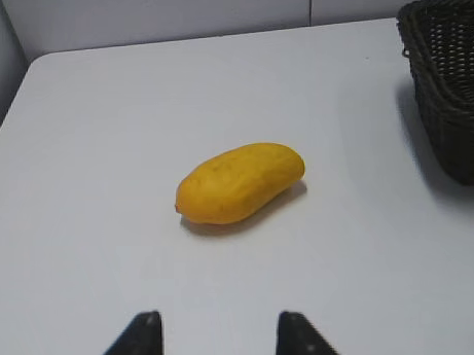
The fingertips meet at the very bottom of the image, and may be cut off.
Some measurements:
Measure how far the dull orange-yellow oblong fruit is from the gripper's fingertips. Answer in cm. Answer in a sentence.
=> The distance from the fingertips to the dull orange-yellow oblong fruit is 33.7 cm.
